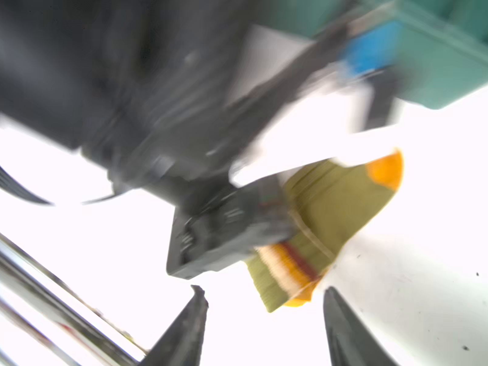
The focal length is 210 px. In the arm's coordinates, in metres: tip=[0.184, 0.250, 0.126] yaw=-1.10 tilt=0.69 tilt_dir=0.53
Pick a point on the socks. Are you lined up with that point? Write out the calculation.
Socks: pixel (329, 203)
Where the gripper would land if lowered vertically: (269, 259)
Gap right in the image ≈ 0.063 m
Gap up in the image ≈ 0.052 m
Image right, in the arm's axes = (cos(yaw), sin(yaw)) = (cos(-1.10), sin(-1.10)) = (0.454, -0.891)
Image up, in the arm's axes = (-sin(yaw), cos(yaw)) = (0.891, 0.454)
Move = gap right × image right + gap up × image up = 0.063 × (0.454, -0.891) + 0.052 × (0.891, 0.454) = (0.075, -0.033) m
New position = tip + move = (0.184, 0.250) + (0.075, -0.033) = (0.259, 0.217) m
Distance to move = √(0.075² + (-0.033)²) = 0.082 m
Lined up (within 0.02 m)? 0.082 ≥ 0.02, so no
